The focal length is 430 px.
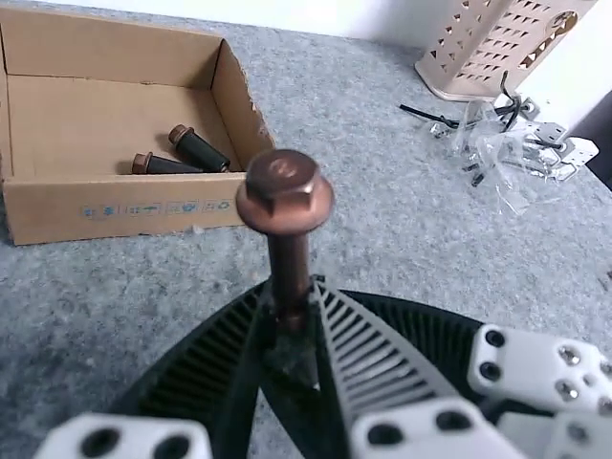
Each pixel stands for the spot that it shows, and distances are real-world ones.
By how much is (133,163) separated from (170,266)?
7.2 cm

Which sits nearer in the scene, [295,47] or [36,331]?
[36,331]

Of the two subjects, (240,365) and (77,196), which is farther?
(77,196)

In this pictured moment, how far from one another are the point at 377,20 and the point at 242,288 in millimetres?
419

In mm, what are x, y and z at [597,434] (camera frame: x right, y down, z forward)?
(58, 41, 87)

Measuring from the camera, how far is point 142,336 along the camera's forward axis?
0.23m

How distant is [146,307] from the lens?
0.24 metres

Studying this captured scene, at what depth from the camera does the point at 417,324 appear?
0.418 feet

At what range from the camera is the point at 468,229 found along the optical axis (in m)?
0.39

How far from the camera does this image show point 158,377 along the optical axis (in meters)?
0.09

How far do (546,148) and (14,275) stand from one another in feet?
1.74

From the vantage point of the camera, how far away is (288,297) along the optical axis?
0.369ft

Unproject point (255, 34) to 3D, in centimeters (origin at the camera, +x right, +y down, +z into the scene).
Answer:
(-5.4, -20.3, 45.1)

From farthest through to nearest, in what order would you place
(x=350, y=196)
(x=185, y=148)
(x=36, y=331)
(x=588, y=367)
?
(x=350, y=196) → (x=185, y=148) → (x=36, y=331) → (x=588, y=367)

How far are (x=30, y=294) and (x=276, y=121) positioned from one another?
0.765ft

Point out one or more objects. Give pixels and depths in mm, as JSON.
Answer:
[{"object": "copper-coloured bolt", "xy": [284, 206], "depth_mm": 85}, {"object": "beige perforated holder", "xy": [497, 43], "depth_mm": 489}]

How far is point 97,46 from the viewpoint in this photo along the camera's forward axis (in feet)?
1.00

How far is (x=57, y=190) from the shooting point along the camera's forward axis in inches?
8.18
